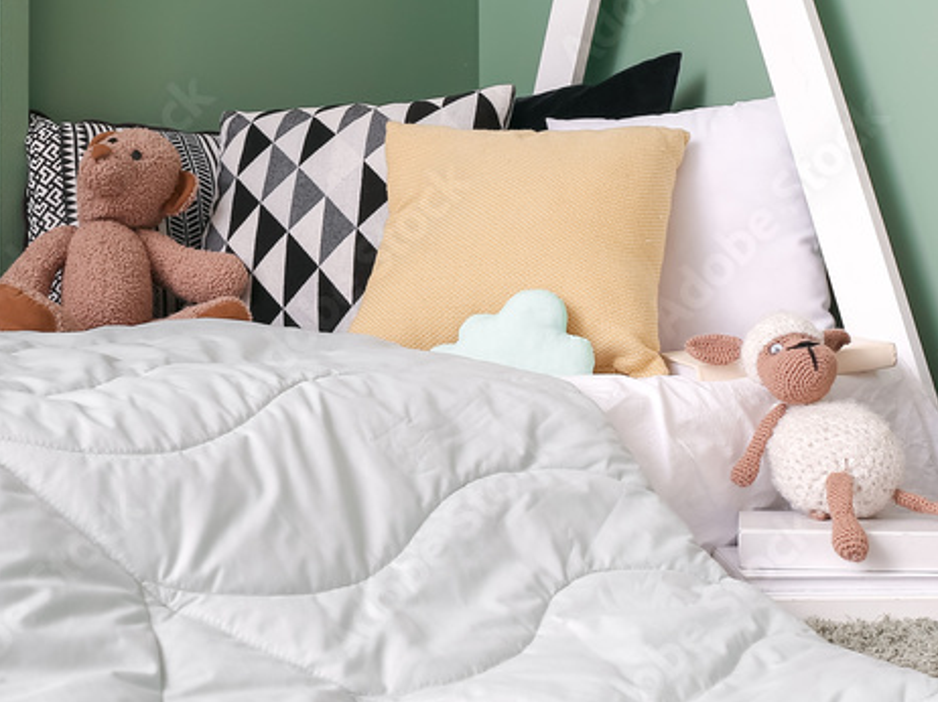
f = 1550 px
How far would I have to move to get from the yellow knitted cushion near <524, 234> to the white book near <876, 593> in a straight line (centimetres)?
70.3
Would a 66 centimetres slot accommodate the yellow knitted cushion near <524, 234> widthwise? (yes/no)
Yes
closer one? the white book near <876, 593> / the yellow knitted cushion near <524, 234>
white book
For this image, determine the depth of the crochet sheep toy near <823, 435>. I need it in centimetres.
191.3
